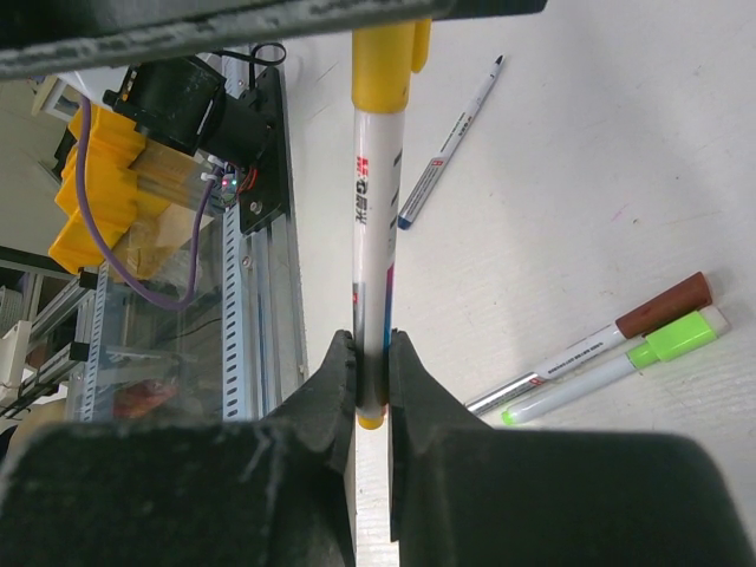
1. Under 3 cm from my fingertips to the white pen at [376, 236]?
no
